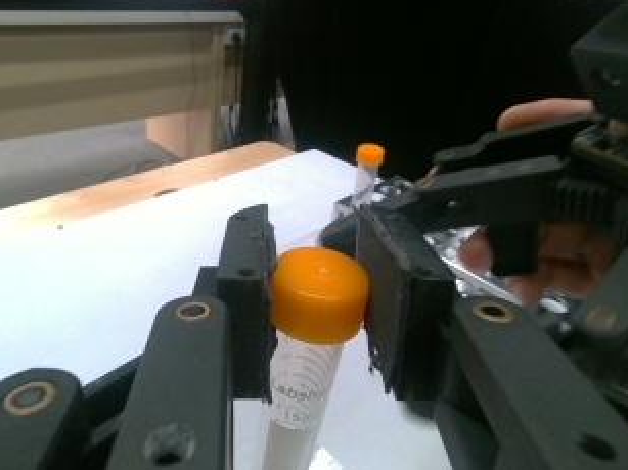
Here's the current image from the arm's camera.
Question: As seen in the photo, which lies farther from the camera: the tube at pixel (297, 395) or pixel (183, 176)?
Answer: pixel (183, 176)

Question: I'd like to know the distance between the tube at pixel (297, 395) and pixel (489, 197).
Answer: 102mm

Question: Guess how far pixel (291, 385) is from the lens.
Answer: 100mm

